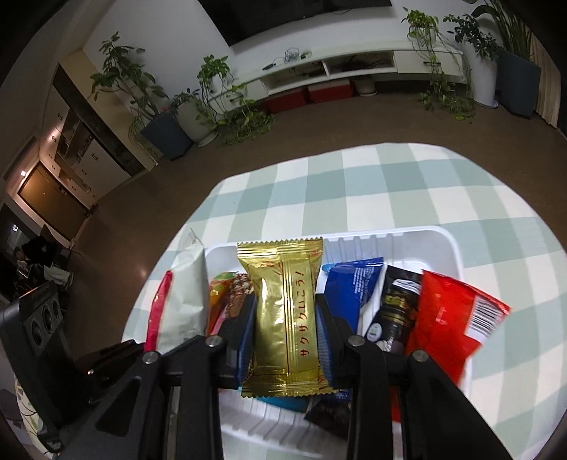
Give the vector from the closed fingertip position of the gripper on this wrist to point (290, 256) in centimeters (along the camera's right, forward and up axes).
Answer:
(0.3, -1.4, 3.1)

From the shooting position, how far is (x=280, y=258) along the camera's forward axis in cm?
11.4

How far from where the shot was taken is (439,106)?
0.94 meters

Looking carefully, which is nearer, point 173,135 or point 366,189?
point 366,189

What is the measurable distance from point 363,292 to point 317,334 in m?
0.08

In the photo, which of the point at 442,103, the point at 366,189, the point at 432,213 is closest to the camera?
the point at 432,213

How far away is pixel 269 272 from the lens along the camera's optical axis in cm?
11.0

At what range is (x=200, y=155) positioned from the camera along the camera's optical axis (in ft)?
5.73

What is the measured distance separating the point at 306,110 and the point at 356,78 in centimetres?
49.7

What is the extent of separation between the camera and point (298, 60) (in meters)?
1.15

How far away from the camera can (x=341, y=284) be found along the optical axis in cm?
16.4

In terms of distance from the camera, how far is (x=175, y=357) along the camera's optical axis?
0.212 ft

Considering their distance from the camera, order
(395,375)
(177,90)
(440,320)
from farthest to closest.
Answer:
(177,90)
(440,320)
(395,375)

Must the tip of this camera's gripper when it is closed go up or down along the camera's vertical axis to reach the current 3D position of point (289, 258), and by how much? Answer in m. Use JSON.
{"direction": "up", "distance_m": 0.030}

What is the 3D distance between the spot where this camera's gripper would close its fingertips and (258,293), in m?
0.03

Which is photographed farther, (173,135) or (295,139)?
(173,135)

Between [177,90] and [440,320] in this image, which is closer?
[440,320]

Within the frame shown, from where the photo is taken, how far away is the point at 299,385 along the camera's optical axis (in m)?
0.09

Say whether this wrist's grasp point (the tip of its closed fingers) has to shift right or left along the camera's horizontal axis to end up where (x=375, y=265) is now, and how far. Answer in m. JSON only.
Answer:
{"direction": "right", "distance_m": 0.078}

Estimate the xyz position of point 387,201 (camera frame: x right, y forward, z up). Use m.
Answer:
(0.117, 0.220, 0.050)

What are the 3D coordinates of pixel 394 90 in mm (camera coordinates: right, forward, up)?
(884, 1220, 1237)

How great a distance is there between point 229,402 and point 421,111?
5.353 feet

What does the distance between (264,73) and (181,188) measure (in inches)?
43.80

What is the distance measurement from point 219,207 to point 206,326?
23.1 centimetres

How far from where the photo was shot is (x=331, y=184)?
0.873ft

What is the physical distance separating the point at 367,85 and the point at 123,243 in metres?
2.47

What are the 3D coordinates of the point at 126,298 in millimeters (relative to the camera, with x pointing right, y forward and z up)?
(-1105, 1199, -375)
